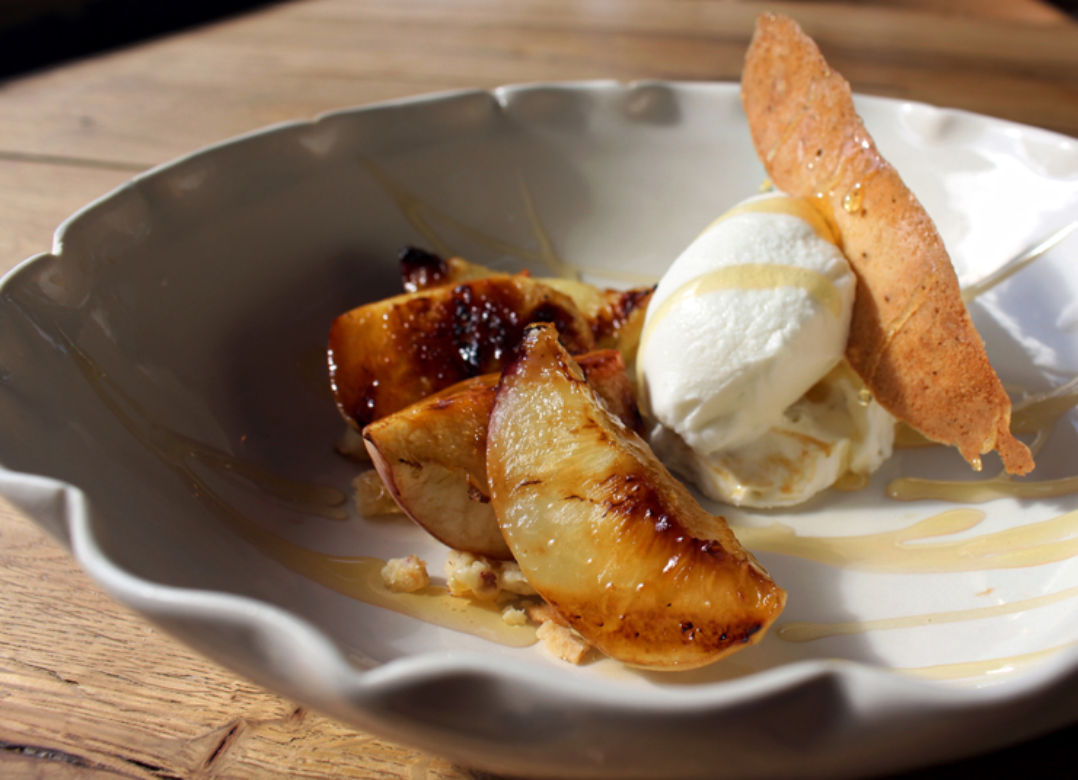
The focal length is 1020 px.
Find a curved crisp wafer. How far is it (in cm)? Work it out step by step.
Position in the image: (877, 247)
Opposite edges: (759, 19), (1008, 470)
Span in pixels = √((1008 - 759)² + (470 - 19)²) = 515 px
Real span ≈ 9.6 cm
Depth = focal length · real span / span in pixels = 1020 · 9.6 / 515 = 19.0 cm
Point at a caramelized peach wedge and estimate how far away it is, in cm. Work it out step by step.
Position in the image: (612, 525)
Opposite edges: (501, 379), (720, 656)
Span in pixels = √((720 - 501)² + (656 - 379)²) = 353 px
Real span ≈ 5.3 cm
Depth = focal length · real span / span in pixels = 1020 · 5.3 / 353 = 15.3 cm
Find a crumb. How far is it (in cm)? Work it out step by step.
Position in the image: (484, 576)
Opposite edges: (446, 569), (533, 589)
Span in pixels = √((533 - 446)² + (589 - 569)²) = 89 px
Real span ≈ 1.5 cm
Depth = focal length · real span / span in pixels = 1020 · 1.5 / 89 = 17.2 cm
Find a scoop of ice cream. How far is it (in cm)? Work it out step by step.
Position in the image: (759, 360)
Opposite edges: (748, 200), (771, 503)
Span in pixels = √((771 - 748)² + (503 - 200)²) = 304 px
Real span ≈ 5.8 cm
Depth = focal length · real span / span in pixels = 1020 · 5.8 / 304 = 19.5 cm
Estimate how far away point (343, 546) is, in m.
0.18
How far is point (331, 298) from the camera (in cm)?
22.8
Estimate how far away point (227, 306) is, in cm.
20.8
